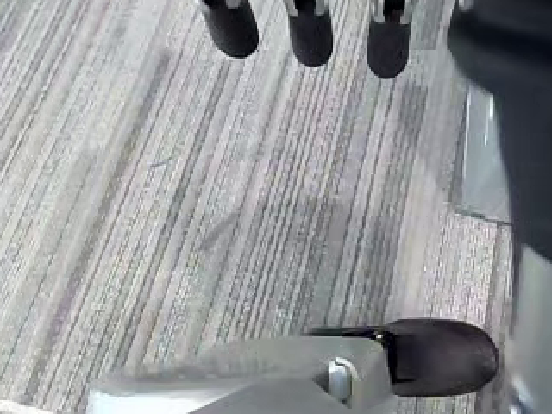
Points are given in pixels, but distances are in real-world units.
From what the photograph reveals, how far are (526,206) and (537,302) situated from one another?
4.5 cm

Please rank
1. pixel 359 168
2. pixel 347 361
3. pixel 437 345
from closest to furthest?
pixel 347 361
pixel 437 345
pixel 359 168

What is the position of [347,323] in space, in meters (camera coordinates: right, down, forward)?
(0.072, 0.116, 0.534)

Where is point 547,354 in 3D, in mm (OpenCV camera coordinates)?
(70, 39, 130)

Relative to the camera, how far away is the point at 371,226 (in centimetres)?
55.1

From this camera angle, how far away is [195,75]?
2.062ft

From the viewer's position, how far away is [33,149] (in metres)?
0.637

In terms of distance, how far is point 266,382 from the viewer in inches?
10.05

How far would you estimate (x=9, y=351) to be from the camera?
58.5 centimetres

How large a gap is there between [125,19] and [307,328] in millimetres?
428

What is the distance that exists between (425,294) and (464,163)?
0.148m

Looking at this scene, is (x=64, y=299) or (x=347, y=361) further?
(x=64, y=299)

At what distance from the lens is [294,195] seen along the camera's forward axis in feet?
1.881

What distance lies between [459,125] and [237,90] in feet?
0.855

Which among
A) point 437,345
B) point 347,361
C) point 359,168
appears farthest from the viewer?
point 359,168

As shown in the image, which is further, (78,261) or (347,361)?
(78,261)

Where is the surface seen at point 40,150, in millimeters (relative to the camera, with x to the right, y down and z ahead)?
(-253, -65, 635)

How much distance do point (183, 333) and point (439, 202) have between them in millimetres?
290

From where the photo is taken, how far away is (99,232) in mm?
600

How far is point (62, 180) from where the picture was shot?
0.622 metres

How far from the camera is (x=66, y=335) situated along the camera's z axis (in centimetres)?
57.9

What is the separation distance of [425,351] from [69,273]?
1.200ft
